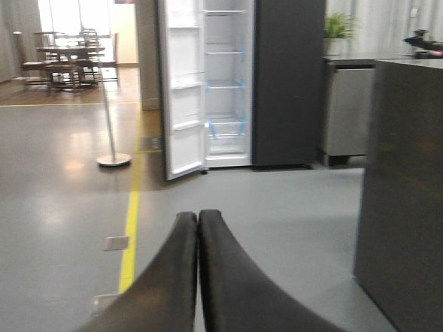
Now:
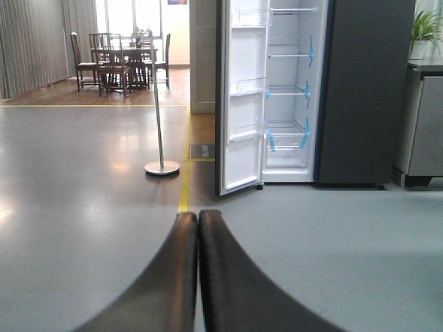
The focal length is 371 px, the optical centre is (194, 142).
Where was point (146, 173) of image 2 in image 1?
[98, 165]
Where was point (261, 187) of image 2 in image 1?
[205, 172]
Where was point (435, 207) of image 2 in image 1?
[350, 180]
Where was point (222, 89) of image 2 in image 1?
[163, 83]
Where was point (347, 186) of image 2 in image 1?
[279, 167]
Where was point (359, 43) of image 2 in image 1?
[283, 41]
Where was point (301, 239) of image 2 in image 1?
[237, 212]
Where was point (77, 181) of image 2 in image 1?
[30, 176]
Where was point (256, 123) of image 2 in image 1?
[197, 113]
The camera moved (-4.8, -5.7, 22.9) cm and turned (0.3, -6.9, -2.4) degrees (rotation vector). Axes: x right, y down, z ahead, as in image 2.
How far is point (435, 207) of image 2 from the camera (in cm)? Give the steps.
Match in image 1: (350, 180)
Lens distortion: small
Without the rotation = (350, 180) rotated by (-0.3, 6.9, 2.4) degrees = (404, 192)
Disparity in x = 404 - 435 = -31 px
Pixels from centre = 404 - 194 = 210 px
Depth = (focal length × move right - pixels from centre × move ahead) / disparity = (371 × (-4.8) - 210 × 22.9) / (-31) = (-1780.8 - 4809) / (-31) = -6589.8 / (-31) = 212.6 cm
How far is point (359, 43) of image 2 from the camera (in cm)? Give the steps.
Match in image 1: (283, 41)
Lens distortion: small
Without the rotation = (283, 41) rotated by (-0.3, 6.9, 2.4) degrees = (336, 44)
Disparity in x = 336 - 359 = -23 px
Pixels from centre = 336 - 194 = 142 px
Depth = (focal length × move right - pixels from centre × move ahead) / disparity = (371 × (-4.8) - 142 × 22.9) / (-23) = (-1780.8 - 3251.8) / (-23) = -5032.6 / (-23) = 218.8 cm
